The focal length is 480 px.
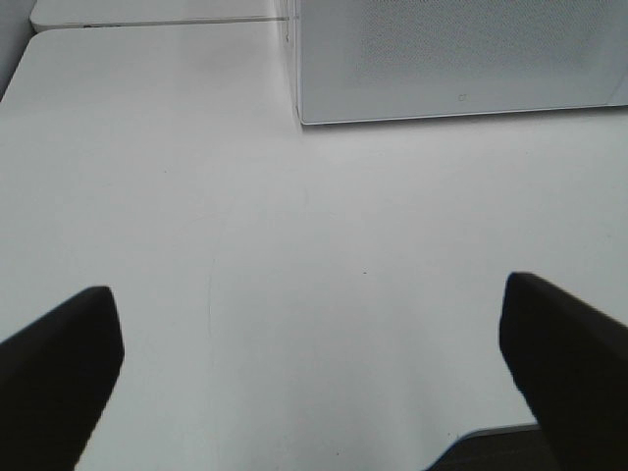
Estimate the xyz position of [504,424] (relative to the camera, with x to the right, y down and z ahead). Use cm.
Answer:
(13.8, 15.1, 35.0)

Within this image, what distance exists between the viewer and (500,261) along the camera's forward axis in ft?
1.438

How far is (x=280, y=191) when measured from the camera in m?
0.489

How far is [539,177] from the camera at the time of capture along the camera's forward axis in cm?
50.5

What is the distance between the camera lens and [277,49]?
65.2 cm

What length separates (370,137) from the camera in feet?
1.778

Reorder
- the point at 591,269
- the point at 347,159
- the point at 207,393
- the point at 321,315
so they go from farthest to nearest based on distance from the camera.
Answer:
the point at 347,159
the point at 591,269
the point at 321,315
the point at 207,393

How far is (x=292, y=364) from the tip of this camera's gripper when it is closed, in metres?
0.268

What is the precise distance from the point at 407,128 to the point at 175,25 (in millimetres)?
370

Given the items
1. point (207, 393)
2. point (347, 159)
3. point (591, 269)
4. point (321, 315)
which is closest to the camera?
point (207, 393)

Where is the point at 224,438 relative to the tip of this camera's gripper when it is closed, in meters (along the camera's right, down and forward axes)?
(-0.061, 0.125, 0.220)

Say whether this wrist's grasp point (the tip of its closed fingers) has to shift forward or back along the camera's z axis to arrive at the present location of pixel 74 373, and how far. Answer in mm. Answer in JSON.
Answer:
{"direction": "back", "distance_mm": 20}

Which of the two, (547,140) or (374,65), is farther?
(547,140)

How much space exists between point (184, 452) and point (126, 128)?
357 mm

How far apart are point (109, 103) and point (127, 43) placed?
0.418 feet

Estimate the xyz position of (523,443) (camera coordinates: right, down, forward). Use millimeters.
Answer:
(149, 161, 344)

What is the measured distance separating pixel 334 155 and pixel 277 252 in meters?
0.140

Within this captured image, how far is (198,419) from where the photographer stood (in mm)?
349

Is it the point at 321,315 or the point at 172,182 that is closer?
the point at 321,315

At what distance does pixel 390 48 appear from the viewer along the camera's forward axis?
0.468m

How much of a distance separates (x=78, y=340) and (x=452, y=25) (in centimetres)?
44.9

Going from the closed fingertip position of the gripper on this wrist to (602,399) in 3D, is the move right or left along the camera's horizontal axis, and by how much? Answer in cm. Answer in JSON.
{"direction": "right", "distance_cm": 5.1}

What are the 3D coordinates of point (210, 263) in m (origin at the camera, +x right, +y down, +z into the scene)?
(-0.091, 0.044, 0.433)

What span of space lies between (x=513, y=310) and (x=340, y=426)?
265 mm

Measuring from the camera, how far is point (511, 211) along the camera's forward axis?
47.6 cm

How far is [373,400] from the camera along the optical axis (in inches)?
14.12

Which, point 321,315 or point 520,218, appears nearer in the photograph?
point 321,315
